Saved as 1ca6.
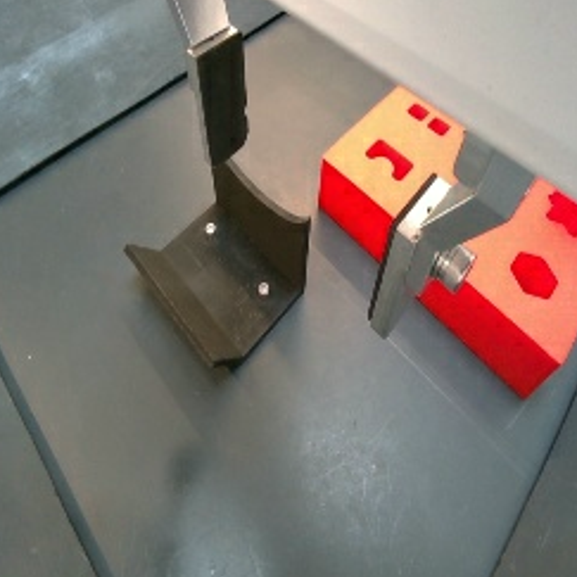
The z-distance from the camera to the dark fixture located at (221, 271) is 34.2 cm.
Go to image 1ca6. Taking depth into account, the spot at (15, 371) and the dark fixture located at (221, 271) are 18.3 cm apart.
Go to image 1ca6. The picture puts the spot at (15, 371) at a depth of 30.2 cm.
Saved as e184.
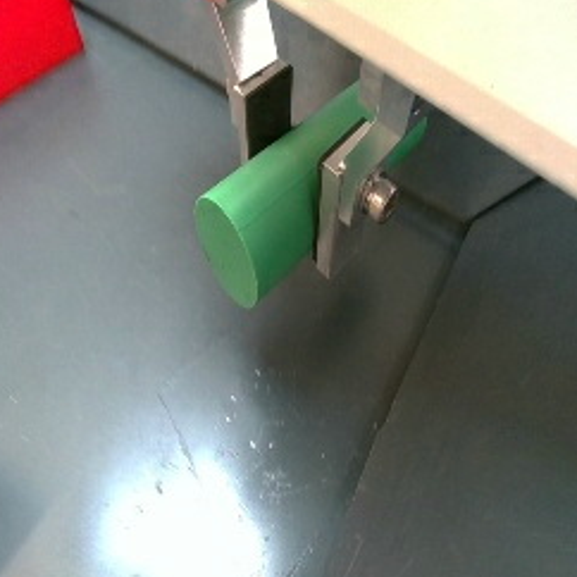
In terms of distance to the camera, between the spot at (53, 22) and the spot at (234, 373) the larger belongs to the spot at (53, 22).
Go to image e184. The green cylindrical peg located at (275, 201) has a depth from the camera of 11.8 cm.
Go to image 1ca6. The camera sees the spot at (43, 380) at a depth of 29.9 cm.
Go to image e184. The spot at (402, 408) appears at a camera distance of 14.4 cm.
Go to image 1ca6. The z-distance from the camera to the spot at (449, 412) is 29.8 cm.
